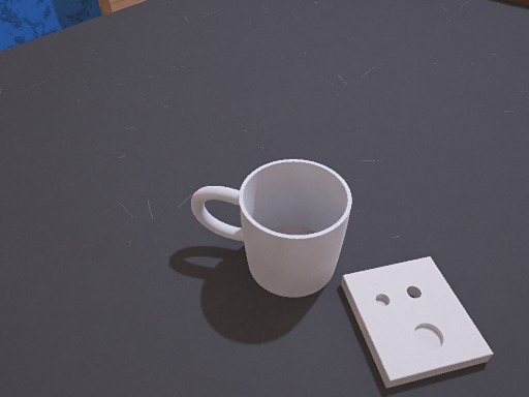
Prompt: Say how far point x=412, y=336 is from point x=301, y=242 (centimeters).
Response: 9.6 cm.

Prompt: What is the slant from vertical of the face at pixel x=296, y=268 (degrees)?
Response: 2 degrees.

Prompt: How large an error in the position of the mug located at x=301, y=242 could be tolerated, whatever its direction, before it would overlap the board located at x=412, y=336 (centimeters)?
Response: 0.7 cm.

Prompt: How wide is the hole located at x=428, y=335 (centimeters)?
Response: 1.8 cm.

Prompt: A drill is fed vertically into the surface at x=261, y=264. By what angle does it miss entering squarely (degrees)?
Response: 87 degrees.

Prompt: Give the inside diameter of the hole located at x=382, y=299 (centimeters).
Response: 1.0 cm.

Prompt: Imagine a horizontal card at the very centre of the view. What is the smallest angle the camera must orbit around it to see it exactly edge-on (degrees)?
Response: 45 degrees.

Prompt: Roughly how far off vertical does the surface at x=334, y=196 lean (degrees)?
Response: 1 degree.

